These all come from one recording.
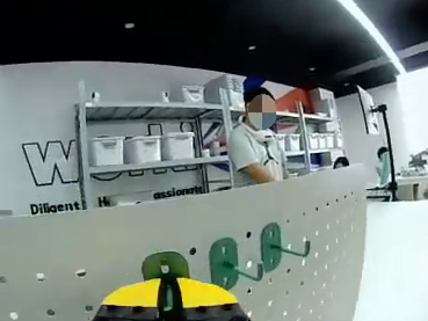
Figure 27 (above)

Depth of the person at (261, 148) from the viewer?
1.65 m
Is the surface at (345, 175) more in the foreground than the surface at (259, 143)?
Yes
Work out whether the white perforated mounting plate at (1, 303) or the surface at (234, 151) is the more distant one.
The surface at (234, 151)
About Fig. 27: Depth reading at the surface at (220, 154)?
2.87 m
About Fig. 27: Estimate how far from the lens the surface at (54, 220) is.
0.12 m
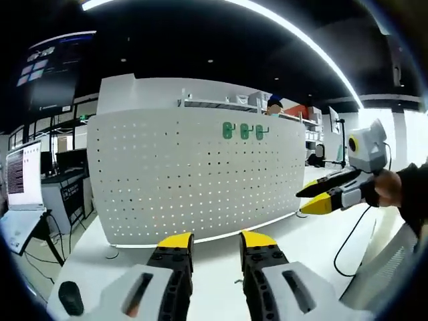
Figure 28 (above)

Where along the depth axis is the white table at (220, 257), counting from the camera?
0.31 m
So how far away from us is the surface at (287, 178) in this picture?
0.46 m
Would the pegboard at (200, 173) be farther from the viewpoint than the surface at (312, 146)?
No
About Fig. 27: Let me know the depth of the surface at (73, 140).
2.26 m
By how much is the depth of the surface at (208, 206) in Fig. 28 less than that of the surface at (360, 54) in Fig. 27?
3.18 m
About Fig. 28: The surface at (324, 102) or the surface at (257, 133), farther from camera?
The surface at (324, 102)
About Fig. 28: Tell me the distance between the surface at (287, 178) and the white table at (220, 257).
0.34 m
